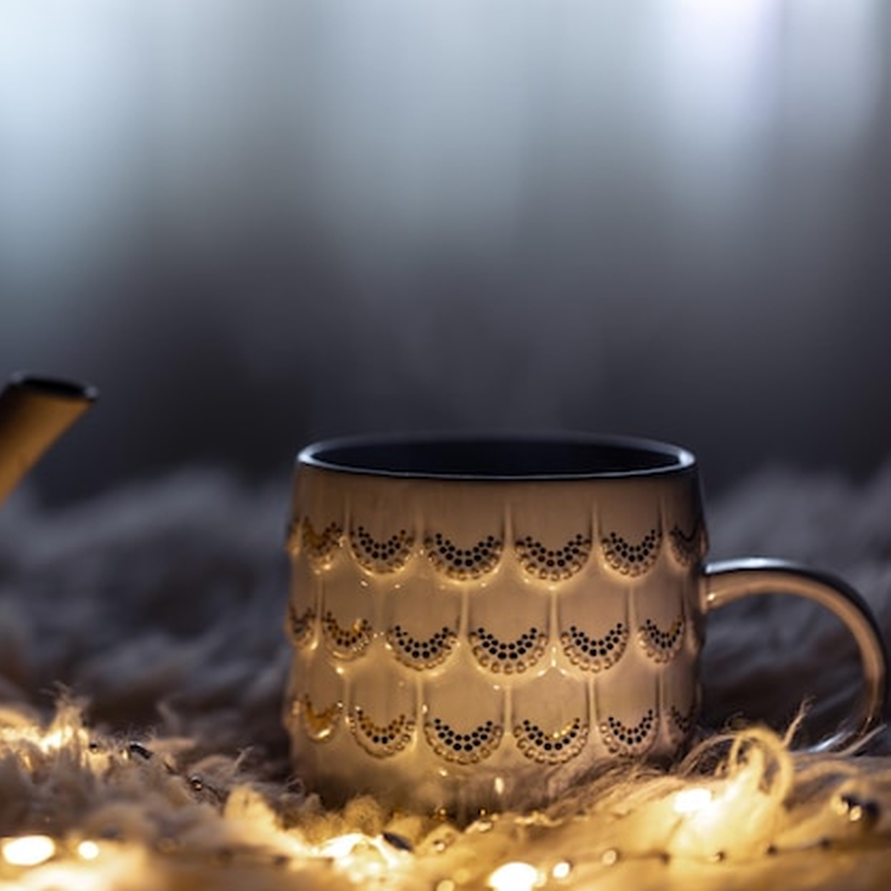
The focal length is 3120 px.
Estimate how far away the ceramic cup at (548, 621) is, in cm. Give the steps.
Endpoints: (287, 621), (878, 625)
Real size ≈ 13.2 cm
Size in pixels = √((878 − 287)² + (625 − 621)²) = 591 px
Depth = focal length × real size ÷ size in pixels = 3120 × 13.2 ÷ 591 = 69.7 cm
